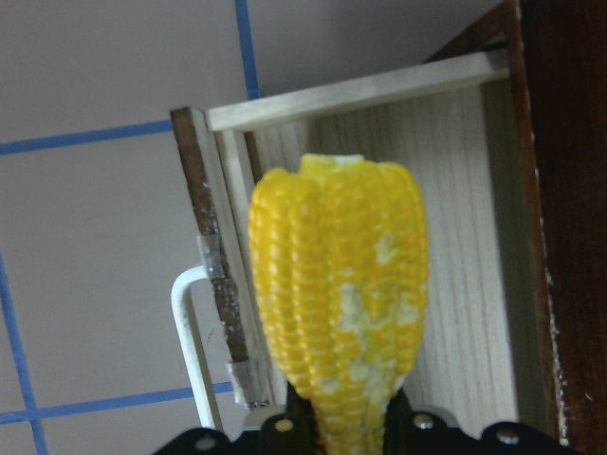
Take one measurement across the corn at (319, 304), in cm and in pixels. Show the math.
True size ≈ 4.5 cm
Edges: (258, 304), (425, 304)
Size in pixels = 425 - 258 = 167 px
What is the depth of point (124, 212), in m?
0.38
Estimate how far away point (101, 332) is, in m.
0.39
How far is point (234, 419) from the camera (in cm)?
40.6
